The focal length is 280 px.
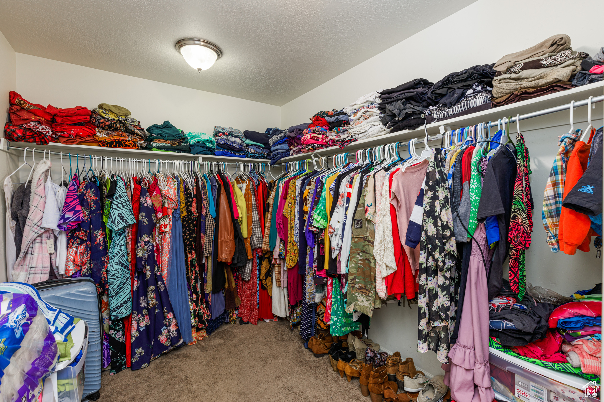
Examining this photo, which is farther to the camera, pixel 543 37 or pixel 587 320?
pixel 543 37

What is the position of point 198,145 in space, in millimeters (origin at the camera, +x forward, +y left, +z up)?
(2703, 996, 534)

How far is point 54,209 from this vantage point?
193 centimetres

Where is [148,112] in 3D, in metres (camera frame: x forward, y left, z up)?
(2.79, 1.52, 0.88)

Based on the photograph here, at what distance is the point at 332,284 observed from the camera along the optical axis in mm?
2027

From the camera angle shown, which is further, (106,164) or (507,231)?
(106,164)

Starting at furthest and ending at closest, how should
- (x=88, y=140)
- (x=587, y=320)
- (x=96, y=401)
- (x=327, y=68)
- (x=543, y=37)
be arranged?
(x=327, y=68) > (x=88, y=140) > (x=96, y=401) > (x=543, y=37) > (x=587, y=320)

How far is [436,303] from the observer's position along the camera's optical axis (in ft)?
4.35

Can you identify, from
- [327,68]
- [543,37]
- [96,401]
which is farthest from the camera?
[327,68]

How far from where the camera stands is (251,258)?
108 inches

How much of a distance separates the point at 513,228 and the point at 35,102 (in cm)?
339

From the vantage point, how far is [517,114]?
1416 mm

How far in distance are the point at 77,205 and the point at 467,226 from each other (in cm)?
244

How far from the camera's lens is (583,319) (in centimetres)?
109

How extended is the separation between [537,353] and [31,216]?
2916 millimetres

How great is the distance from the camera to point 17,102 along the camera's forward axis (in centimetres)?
202

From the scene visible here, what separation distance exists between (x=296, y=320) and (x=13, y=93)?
2.89 m

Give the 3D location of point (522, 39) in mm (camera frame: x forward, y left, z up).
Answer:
(1526, -1195, 880)

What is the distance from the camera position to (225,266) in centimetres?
269

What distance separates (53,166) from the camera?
2.30 meters

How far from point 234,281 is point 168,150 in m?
1.39

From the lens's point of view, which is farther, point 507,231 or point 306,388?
point 306,388

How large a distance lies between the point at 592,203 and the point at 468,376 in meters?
0.87
